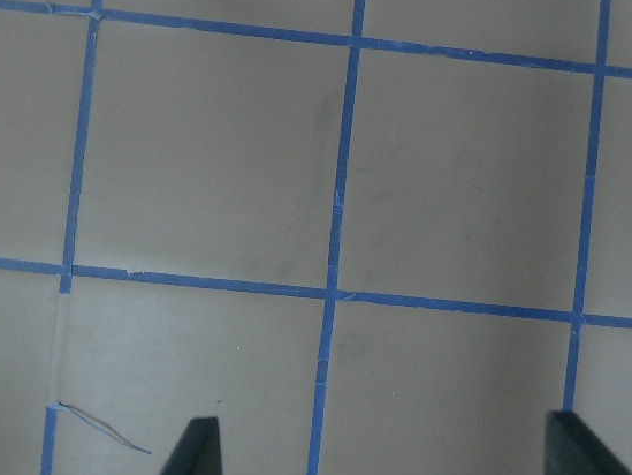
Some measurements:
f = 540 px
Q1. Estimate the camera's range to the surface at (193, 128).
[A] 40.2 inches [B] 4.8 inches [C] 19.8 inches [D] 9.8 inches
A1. [C] 19.8 inches

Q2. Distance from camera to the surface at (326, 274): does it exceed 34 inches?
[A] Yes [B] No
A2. [B] No

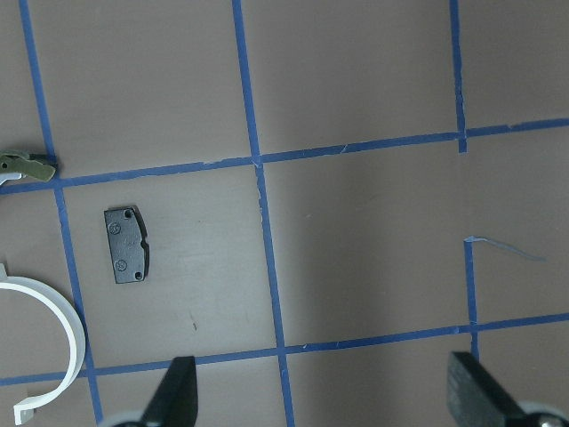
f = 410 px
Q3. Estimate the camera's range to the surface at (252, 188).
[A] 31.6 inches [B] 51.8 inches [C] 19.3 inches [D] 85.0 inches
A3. [C] 19.3 inches

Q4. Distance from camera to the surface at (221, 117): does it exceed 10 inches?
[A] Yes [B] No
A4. [A] Yes

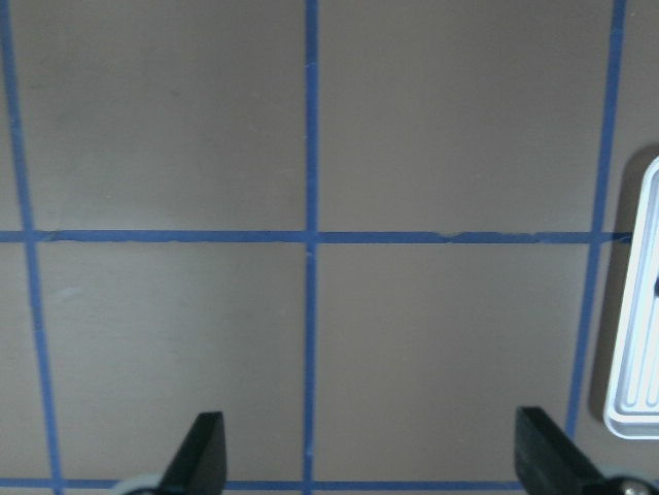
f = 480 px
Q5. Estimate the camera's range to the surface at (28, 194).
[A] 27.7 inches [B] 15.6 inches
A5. [B] 15.6 inches

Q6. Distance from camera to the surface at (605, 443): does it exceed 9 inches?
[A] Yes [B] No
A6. [A] Yes

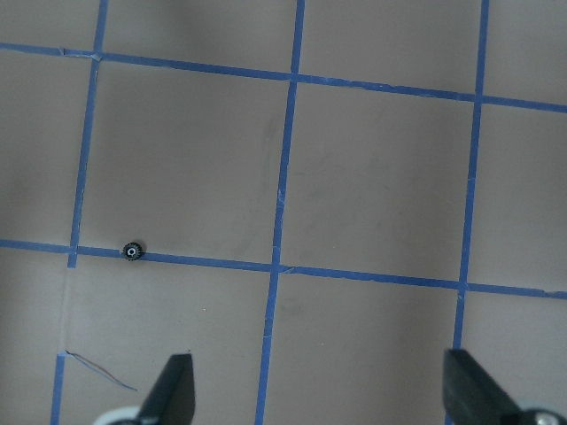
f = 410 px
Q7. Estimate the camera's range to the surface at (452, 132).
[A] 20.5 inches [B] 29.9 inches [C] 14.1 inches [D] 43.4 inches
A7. [A] 20.5 inches

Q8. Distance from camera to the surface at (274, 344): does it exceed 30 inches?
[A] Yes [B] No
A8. [B] No

